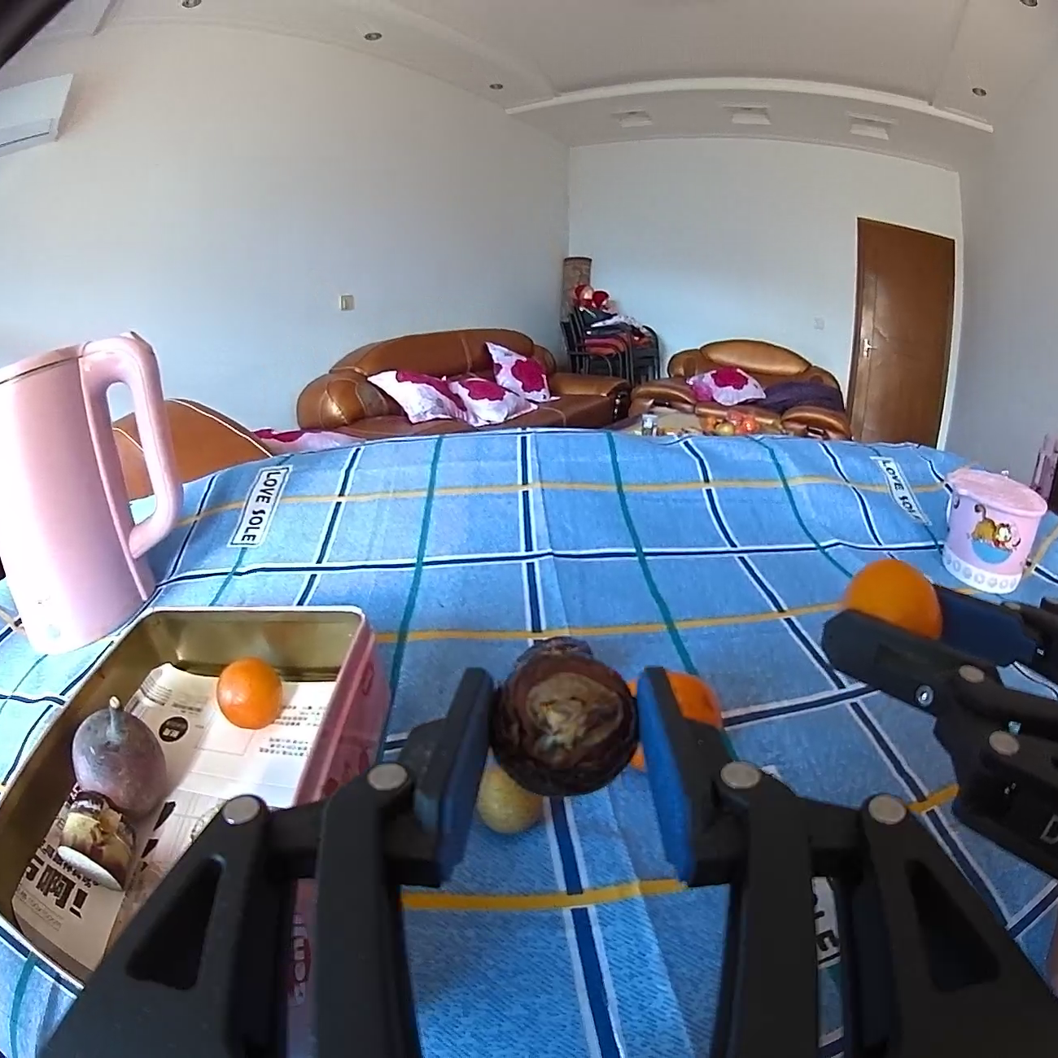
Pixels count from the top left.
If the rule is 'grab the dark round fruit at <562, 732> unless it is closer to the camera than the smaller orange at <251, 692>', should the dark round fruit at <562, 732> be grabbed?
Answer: no
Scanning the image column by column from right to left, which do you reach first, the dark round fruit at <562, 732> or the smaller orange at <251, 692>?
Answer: the dark round fruit
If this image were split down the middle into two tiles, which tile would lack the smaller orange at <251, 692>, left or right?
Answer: right
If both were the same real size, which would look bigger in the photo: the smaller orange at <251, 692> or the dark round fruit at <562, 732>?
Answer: the dark round fruit
